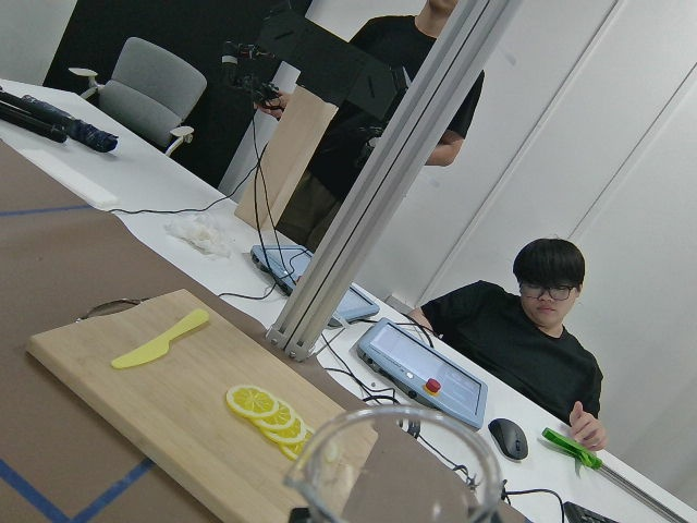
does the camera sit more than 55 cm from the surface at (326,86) yes
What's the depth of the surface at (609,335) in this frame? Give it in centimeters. 242.5 cm
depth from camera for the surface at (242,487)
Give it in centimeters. 46.0 cm
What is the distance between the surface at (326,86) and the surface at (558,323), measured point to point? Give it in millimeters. 971 mm
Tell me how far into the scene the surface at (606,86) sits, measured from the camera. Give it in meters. 2.240 m
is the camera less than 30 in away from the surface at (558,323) no
